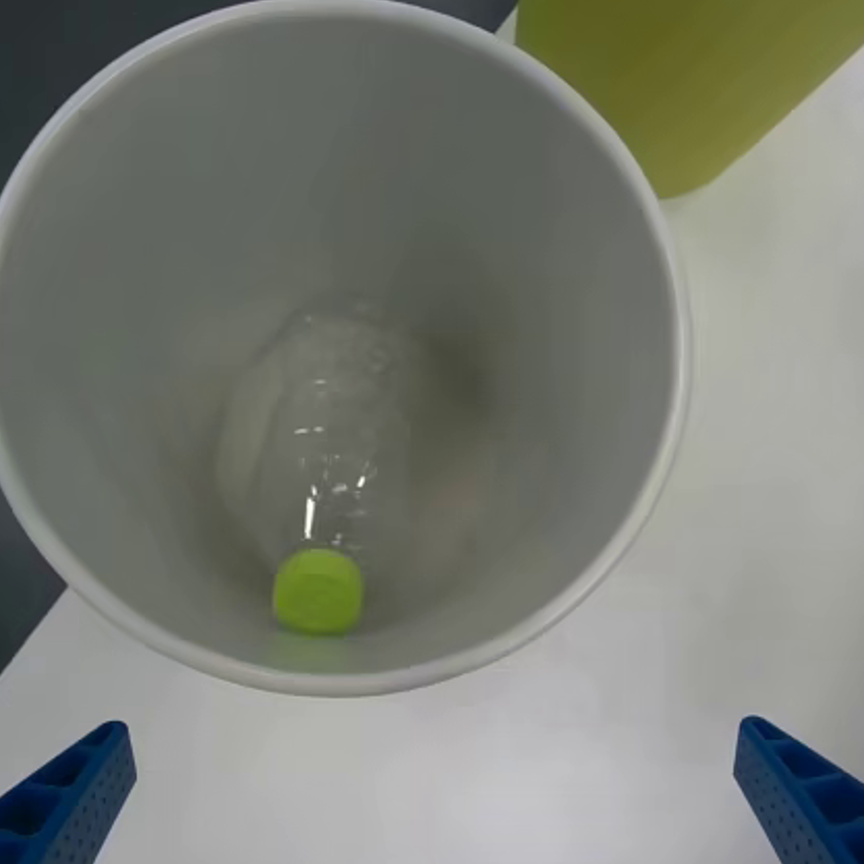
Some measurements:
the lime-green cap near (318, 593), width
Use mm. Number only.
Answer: 32
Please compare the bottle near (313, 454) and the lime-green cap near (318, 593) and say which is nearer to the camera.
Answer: lime-green cap
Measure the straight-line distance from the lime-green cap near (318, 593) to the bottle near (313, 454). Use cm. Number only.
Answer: 18.0
